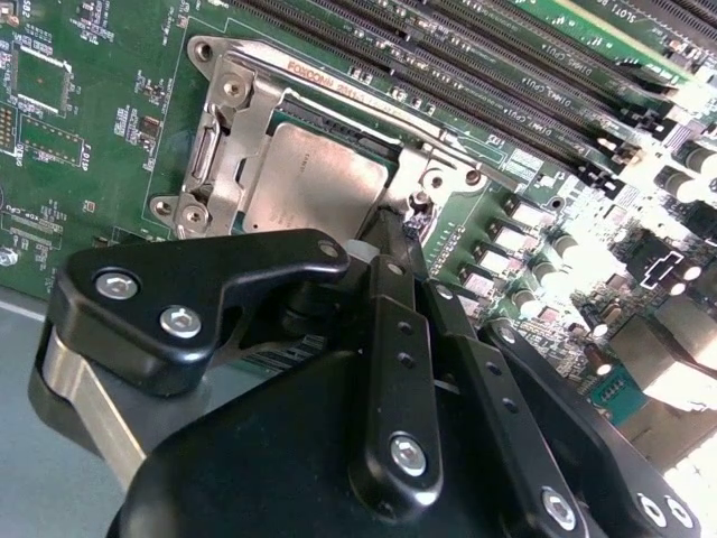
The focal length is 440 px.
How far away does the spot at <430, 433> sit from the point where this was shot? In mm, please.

About 69 millimetres.

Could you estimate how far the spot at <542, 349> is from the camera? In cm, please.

About 18.8 centimetres.

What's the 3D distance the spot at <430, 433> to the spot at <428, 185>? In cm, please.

Roughly 9.3 centimetres.

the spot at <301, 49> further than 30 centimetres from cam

no

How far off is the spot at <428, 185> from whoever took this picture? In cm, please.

About 14.5 centimetres from the camera.

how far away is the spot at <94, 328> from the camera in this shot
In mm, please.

I'd estimate 67 millimetres.

